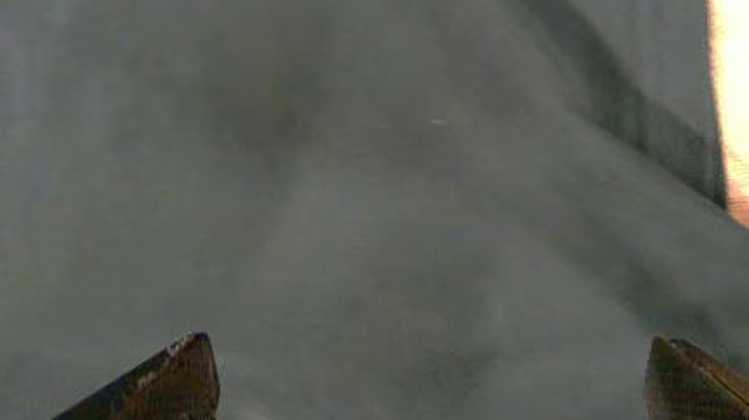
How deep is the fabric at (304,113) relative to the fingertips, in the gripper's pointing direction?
10.1 centimetres
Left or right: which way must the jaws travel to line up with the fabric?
left
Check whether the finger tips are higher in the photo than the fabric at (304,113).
no
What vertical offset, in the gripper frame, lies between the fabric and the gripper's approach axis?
up 0.7 centimetres
